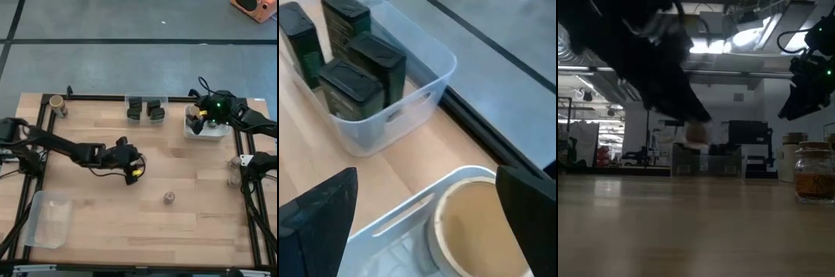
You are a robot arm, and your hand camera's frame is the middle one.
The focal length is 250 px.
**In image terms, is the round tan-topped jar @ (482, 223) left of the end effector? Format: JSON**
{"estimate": false}

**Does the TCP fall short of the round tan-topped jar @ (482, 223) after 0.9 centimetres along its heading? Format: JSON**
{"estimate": true}

